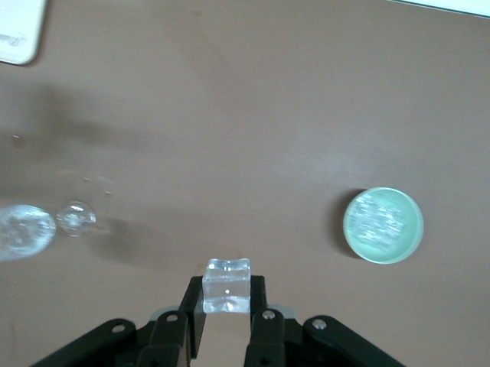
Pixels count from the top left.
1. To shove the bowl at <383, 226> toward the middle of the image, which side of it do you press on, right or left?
right
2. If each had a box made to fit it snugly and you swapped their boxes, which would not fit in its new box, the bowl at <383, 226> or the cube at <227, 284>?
the bowl
